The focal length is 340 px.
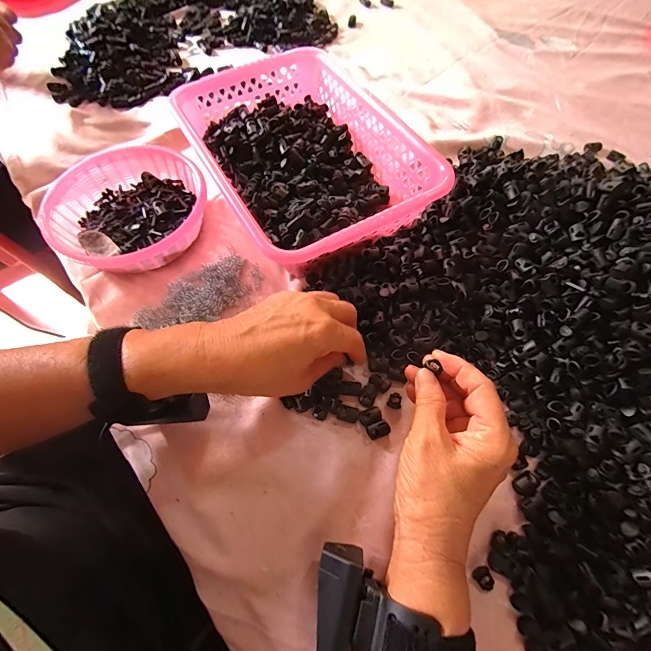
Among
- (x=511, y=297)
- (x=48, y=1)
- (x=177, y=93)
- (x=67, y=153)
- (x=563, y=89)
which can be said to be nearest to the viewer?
(x=511, y=297)

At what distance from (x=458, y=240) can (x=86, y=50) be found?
2.084 ft

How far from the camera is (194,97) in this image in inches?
16.73

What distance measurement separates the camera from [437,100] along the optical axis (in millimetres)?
528

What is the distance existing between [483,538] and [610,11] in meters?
0.916

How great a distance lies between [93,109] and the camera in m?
0.526

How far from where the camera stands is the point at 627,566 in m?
0.235

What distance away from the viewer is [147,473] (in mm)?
307

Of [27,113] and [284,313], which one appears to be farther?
[27,113]

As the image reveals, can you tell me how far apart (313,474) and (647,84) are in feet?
2.483

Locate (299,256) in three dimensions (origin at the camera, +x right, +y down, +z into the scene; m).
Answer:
(-0.023, -0.061, 0.304)

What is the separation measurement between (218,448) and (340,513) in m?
0.119

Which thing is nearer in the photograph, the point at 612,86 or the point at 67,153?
the point at 67,153

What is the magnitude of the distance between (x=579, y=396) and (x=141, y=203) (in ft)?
1.651

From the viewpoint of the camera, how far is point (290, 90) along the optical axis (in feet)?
1.570

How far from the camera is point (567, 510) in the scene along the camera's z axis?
0.265 metres

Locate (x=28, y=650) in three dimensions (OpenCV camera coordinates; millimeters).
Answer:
(-169, 185, 195)

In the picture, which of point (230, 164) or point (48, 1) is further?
point (48, 1)

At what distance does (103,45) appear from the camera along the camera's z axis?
53.4 centimetres

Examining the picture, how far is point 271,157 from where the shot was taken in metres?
0.420

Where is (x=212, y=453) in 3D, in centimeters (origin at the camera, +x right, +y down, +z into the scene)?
(-9.9, 11.2, 30.2)

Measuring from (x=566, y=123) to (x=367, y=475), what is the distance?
558 millimetres

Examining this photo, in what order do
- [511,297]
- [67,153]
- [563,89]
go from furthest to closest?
[563,89]
[67,153]
[511,297]
